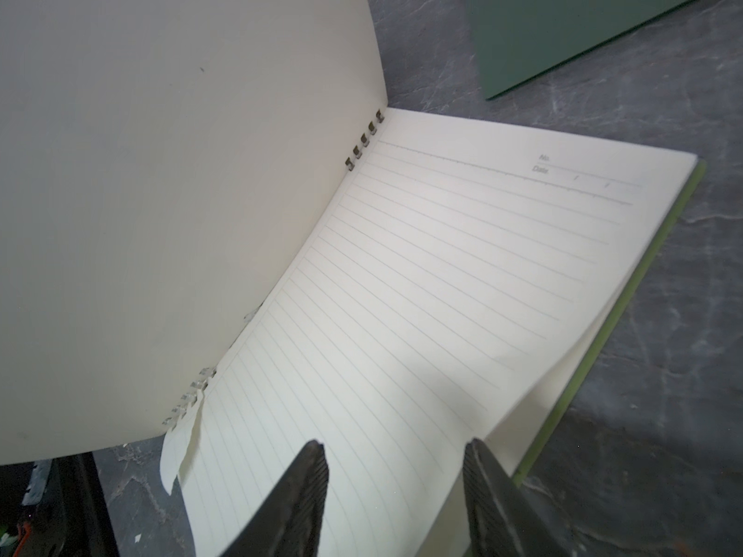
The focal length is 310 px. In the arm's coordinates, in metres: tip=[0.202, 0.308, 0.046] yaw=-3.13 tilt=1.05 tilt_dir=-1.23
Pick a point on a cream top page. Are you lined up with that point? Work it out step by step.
Cream top page: at (485, 230)
Going straight down, the gripper lands at: (441, 457)
Error right in the picture ≈ 0.031 m
Error up in the picture ≈ 0.089 m
Picture right, in the arm's axes = (cos(yaw), sin(yaw)) = (cos(-3.13), sin(-3.13)) = (-1.000, -0.012)
Picture up, in the arm's axes = (-sin(yaw), cos(yaw)) = (0.012, -1.000)
Move = error right × picture right + error up × picture up = 0.031 × (-1.000, -0.012) + 0.089 × (0.012, -1.000) = (-0.030, -0.089) m
Goal = tip + move = (0.202, 0.308) + (-0.030, -0.089) = (0.172, 0.219) m
Length of the move = √((-0.030)² + (-0.089)²) = 0.094 m
Lined up (within 0.02 m)? 0.094 ≥ 0.02, so no
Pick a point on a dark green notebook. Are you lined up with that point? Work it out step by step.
Dark green notebook: at (528, 35)
Going straight down, the gripper lands at: (441, 457)
Error right in the picture ≈ 0.072 m
Error up in the picture ≈ 0.202 m
Picture right, in the arm's axes = (cos(yaw), sin(yaw)) = (cos(-3.13), sin(-3.13)) = (-1.000, -0.012)
Picture up, in the arm's axes = (-sin(yaw), cos(yaw)) = (0.012, -1.000)
Move = error right × picture right + error up × picture up = 0.072 × (-1.000, -0.012) + 0.202 × (0.012, -1.000) = (-0.070, -0.203) m
Goal = tip + move = (0.202, 0.308) + (-0.070, -0.203) = (0.132, 0.105) m
Length of the move = √((-0.070)² + (-0.203)²) = 0.215 m
Lined up (within 0.02 m)? 0.215 ≥ 0.02, so no
